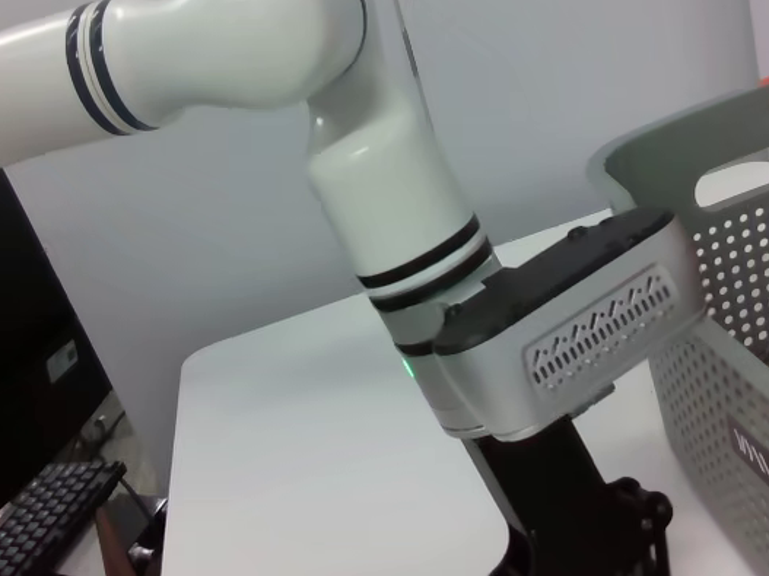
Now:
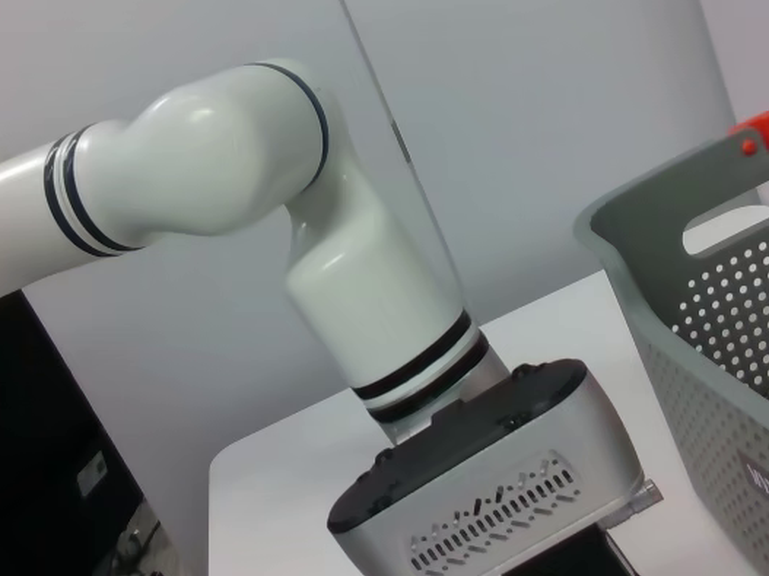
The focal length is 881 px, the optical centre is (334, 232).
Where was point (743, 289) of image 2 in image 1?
[748, 248]
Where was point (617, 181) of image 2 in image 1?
[628, 123]
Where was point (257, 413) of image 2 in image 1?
[234, 318]
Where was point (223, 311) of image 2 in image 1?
[210, 213]
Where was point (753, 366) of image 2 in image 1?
[746, 327]
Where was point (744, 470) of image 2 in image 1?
[730, 434]
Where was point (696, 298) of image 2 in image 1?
[700, 252]
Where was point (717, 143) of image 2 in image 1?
[746, 93]
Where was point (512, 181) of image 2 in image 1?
[521, 111]
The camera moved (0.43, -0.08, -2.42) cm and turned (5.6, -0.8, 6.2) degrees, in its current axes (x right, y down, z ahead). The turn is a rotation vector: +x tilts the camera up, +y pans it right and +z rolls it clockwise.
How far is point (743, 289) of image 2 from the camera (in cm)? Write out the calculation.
Same point in image 1: (748, 248)
Lens distortion: small
With the camera's turn undone = (748, 248) rotated by (-5.6, 0.8, -6.2) degrees = (769, 289)
Shift in x = 769 − 743 = 26 px
Pixels from centre = 769 − 334 = 435 px
Depth = (focal length × move right − pixels from centre × move ahead) / shift = (881 × 0.43 − 435 × (-2.42)) / 26 = (378.83 − (-1052.7)) / 26 = 1431.53 / 26 = 55.1 cm
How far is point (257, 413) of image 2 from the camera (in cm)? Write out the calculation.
Same point in image 1: (234, 318)
Lens distortion: small
With the camera's turn undone = (234, 318) rotated by (-5.6, 0.8, -6.2) degrees = (260, 416)
Shift in x = 260 − 257 = 3 px, too small to triangulate
Depth ≈ 94.9 cm
